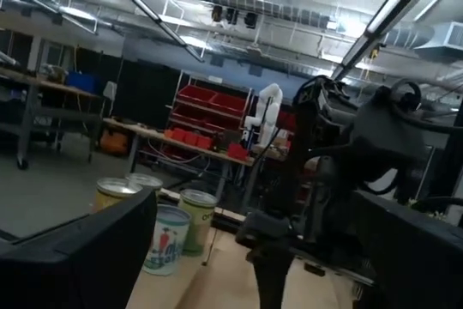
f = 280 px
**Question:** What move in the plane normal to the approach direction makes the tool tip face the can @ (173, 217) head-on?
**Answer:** 10.1 centimeters left, 16.7 centimeters down

